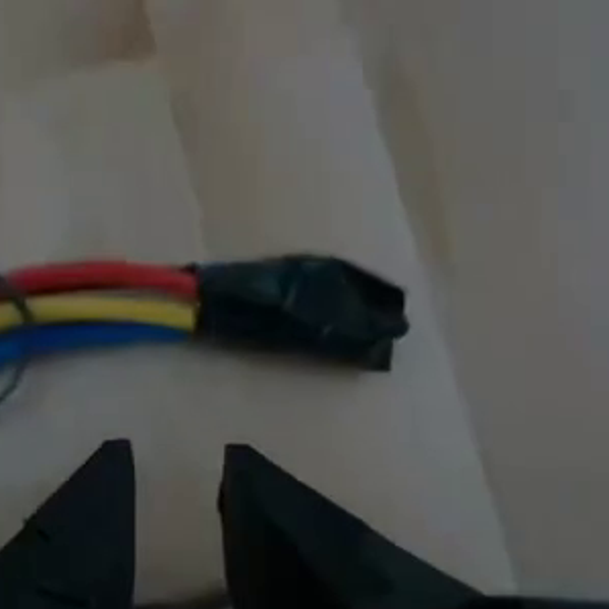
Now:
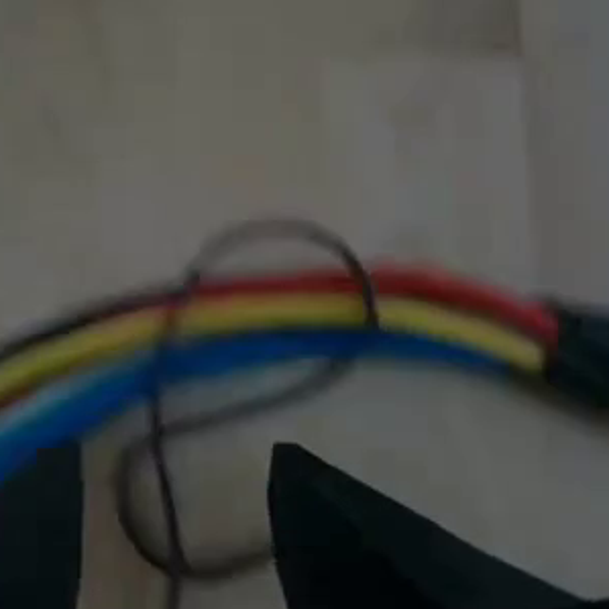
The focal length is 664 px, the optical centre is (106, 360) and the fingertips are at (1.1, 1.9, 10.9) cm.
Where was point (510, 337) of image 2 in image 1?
[157, 303]
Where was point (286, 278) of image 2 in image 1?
out of view
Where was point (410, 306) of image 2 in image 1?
[66, 297]
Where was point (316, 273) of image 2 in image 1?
out of view
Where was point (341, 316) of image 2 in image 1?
[0, 321]
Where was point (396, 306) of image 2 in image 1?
[51, 300]
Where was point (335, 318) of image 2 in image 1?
out of view
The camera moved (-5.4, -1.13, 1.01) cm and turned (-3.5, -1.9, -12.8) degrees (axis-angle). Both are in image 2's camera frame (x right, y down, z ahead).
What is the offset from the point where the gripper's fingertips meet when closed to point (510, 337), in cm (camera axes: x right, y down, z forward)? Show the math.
Same point in image 1: (157, 303)
Lens distortion: small
Without the rotation = (157, 303) rotated by (3.5, 1.9, 12.8) degrees = (195, 277)
Shift in x = 195 - 510 = -315 px
Pixels from centre = 195 - 106 = 89 px
Depth = (focal length × move right - pixels from centre × move ahead) / shift = (664 × (-5.4) - 89 × 1.01) / (-315) = (-3585.6 - 89.89) / (-315) = -3675.49 / (-315) = 11.7 cm
Right of the camera = (x - centre x) × depth / focal length = (510 - 106) × 11.7 / 664 = 7.1 cm
Down from the camera = (y - centre y) × depth / focal length = (337 - 360) × 11.7 / 664 = -0.4 cm
From the fingertips = (right, down, depth) - fingertips = (7.1, -0.4, 11.7) - (1.1, 1.9, 10.9) = (6.0, -2.3, 0.8) cm
Between the fingers? no
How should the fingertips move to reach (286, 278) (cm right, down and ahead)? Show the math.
Same point in image 1: out of view, so can't triangulate
Estimated depth ≈ 12.2 cm
Right of the camera = (x - centre x) × depth / focal length = (286 - 106) × 12.2 / 664 = 3.3 cm
Down from the camera = (y - centre y) × depth / focal length = (278 - 360) × 12.2 / 664 = -1.5 cm
From the fingertips = (right, down, depth) - fingertips = (3.3, -1.5, 12.2) - (1.1, 1.9, 10.9) = (2.2, -3.4, 1.3) cm
Between the fingers? no
